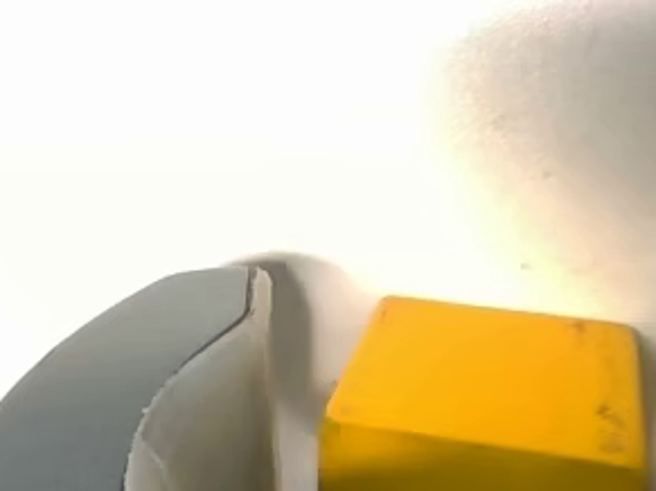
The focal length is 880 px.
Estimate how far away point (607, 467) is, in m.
0.101
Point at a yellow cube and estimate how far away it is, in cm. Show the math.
Location: (481, 451)
Opposite edges: (320, 457), (646, 470)
Size in pixels = √((646 - 320)² + (470 - 457)²) = 326 px
Actual size ≈ 3.9 cm
Distance from the camera = focal length · actual size / size in pixels = 880 · 3.9 / 326 = 10.5 cm
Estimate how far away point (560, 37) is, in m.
0.122
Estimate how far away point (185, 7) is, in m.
0.137
